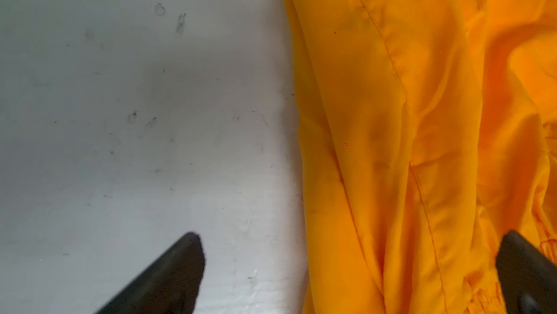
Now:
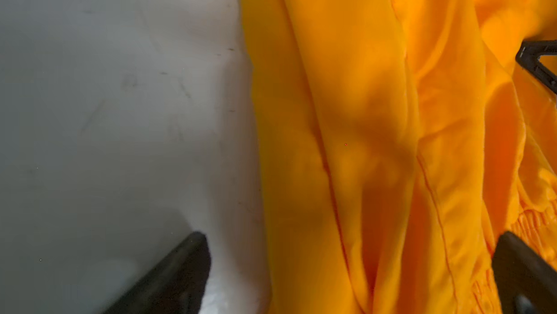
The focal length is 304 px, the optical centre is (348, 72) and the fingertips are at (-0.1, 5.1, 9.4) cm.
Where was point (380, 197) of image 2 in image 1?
[382, 203]
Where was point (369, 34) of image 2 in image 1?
[367, 91]
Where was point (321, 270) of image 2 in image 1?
[337, 248]
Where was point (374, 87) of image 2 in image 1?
[372, 126]
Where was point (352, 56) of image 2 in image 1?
[354, 106]
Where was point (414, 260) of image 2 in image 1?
[409, 255]
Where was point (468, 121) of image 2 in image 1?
[458, 152]
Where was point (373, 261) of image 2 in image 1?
[381, 251]
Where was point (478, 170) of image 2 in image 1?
[468, 193]
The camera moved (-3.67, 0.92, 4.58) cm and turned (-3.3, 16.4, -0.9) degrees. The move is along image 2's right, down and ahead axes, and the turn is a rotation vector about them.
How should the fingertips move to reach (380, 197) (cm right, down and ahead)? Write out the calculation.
In image 1: (382, 203)
Lens distortion: small
Corrected for the turn = (382, 203) rotated by (3.3, -16.4, 0.9) degrees = (293, 184)
Parallax in x = 293 - 380 = -87 px
Pixels from centre = 293 - 348 = -55 px
Depth = (focal length × move right - pixels from centre × move ahead) / parallax = (304 × (-3.67) - (-55) × 4.58) / (-87) = (-1115.68 - (-251.9)) / (-87) = -863.78 / (-87) = 9.9 cm
Right of the camera ≈ 1.0 cm
Down from the camera ≈ 3.8 cm
From the fingertips = (right, down, depth) - fingertips = (1.0, 3.8, 9.9) - (-0.1, 5.1, 9.4) = (1.1, -1.3, 0.5) cm
Is that point where the fingertips would close? maybe
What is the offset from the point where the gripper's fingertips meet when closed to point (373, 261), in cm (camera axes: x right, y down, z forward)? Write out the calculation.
In image 1: (381, 251)
Lens distortion: small
Corrected for the turn = (381, 251) rotated by (3.3, -16.4, 0.9) degrees = (291, 230)
Parallax in x = 291 - 373 = -82 px
Pixels from centre = 291 - 348 = -57 px
Depth = (focal length × move right - pixels from centre × move ahead) / parallax = (304 × (-3.67) - (-57) × 4.58) / (-82) = (-1115.68 - (-261.06)) / (-82) = -854.62 / (-82) = 10.4 cm
Right of the camera ≈ 0.9 cm
Down from the camera ≈ 6.0 cm
From the fingertips = (right, down, depth) - fingertips = (0.9, 6.0, 10.4) - (-0.1, 5.1, 9.4) = (1.0, 0.9, 1.0) cm
Is that point where the fingertips would close? maybe
